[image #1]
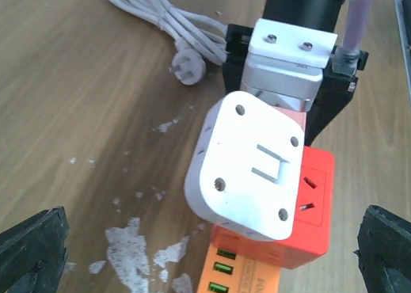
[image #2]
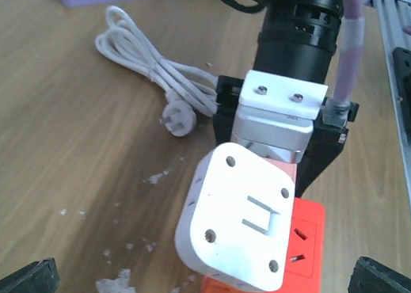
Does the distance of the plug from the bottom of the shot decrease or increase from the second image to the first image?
increase
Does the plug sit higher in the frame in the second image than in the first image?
no
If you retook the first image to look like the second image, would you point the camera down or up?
up
